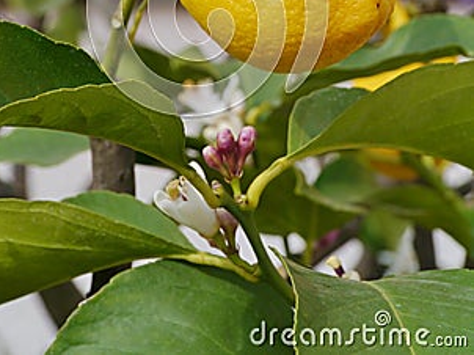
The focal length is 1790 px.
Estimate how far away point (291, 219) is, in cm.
71.5
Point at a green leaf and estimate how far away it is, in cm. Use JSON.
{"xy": [98, 118], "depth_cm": 52.1}
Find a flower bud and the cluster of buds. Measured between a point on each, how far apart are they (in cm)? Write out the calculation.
Flower bud: pixel (187, 208), depth ≈ 55.1 cm
Cluster of buds: pixel (229, 153), depth ≈ 55.9 cm
Difference in the image plane ≈ 2.1 cm
Depth difference = 55.9 - 55.1 = 0.8 cm
Straight-line distance = sqrt(difference in the image plane^2 + depth difference^2) = sqrt(2.1^2 + 0.8^2) = 2.2 cm
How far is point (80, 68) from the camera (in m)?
0.537
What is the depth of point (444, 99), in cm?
54.3
